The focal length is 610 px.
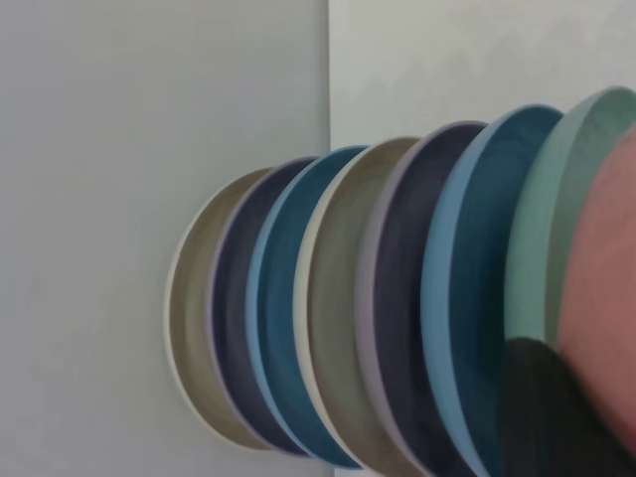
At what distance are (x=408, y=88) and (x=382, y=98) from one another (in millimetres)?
30

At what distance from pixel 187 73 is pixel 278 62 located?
0.10m

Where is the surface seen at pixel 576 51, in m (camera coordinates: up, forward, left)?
(0.127, 0.399, -0.164)

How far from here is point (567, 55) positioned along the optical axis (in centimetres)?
40.3

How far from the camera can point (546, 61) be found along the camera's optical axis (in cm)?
41.4

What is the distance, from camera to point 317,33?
582 mm

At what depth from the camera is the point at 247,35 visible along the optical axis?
55.4 cm

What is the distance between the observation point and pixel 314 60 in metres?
0.59

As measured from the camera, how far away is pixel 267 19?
22.26 inches

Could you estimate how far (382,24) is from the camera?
0.53 metres

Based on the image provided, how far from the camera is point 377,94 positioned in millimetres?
531

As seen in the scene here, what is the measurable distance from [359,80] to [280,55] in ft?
0.27

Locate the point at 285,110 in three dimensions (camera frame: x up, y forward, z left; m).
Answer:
(0.126, 0.567, 0.036)

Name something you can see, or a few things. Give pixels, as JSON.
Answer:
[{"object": "pink plate", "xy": [606, 279]}]
